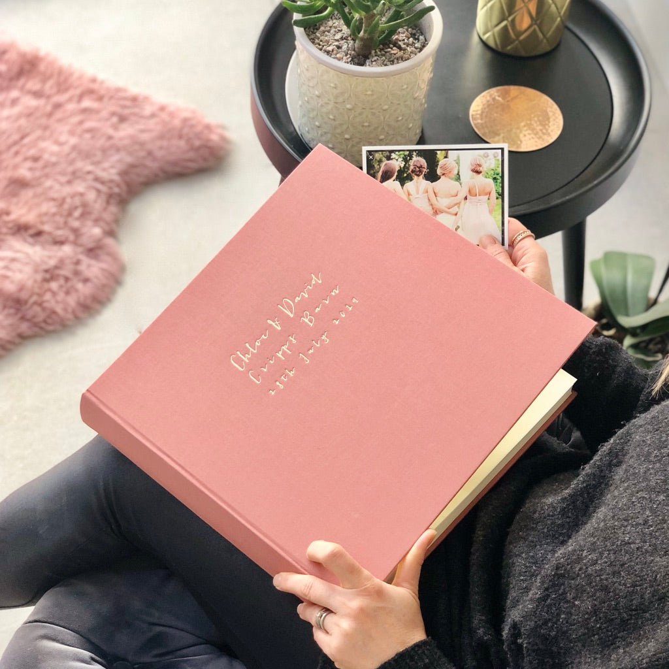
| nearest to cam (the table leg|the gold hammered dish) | The gold hammered dish |
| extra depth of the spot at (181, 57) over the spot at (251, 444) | 1.04 m |
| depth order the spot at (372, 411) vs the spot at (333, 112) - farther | The spot at (333, 112) |
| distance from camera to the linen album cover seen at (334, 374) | 1.02 m |
